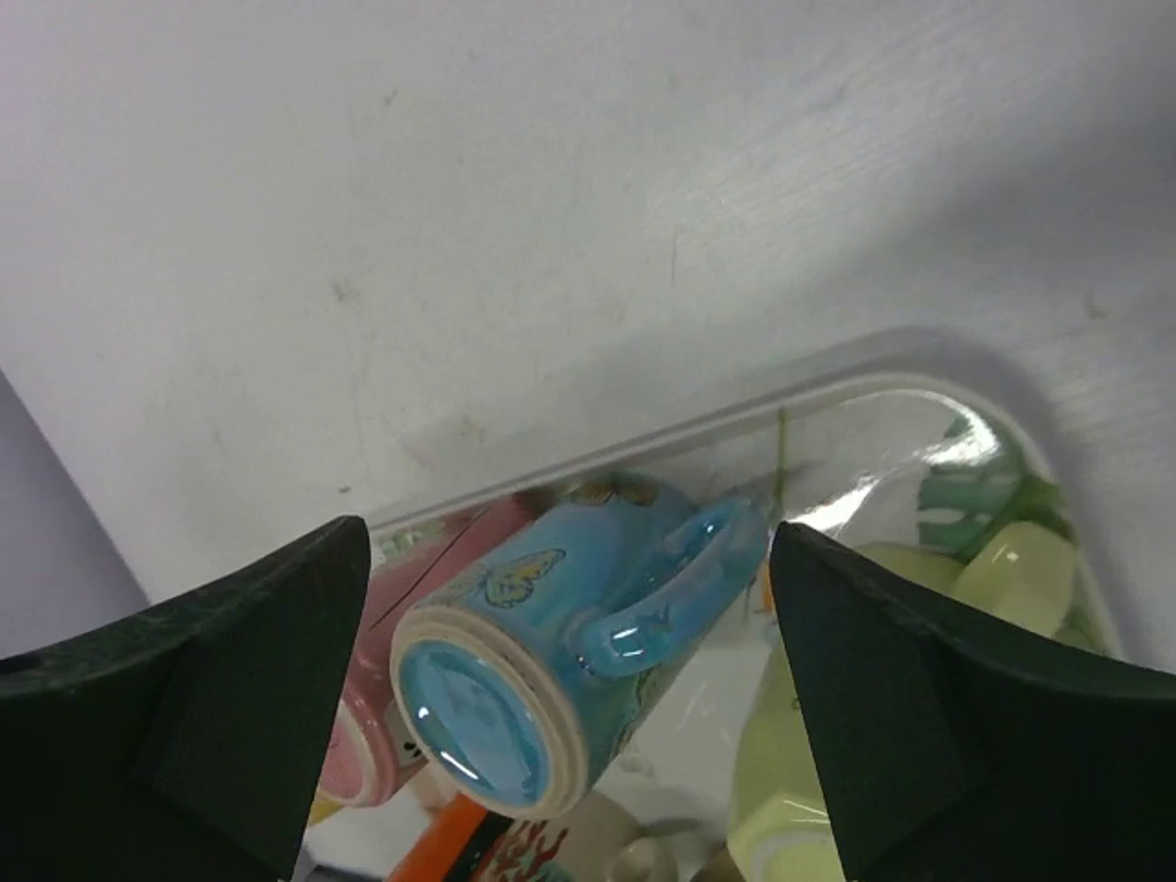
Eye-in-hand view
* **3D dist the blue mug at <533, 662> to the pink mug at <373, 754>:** 10.8 cm
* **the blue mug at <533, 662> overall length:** 13.4 cm
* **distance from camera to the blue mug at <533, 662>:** 21.5 cm
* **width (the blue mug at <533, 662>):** 7.6 cm
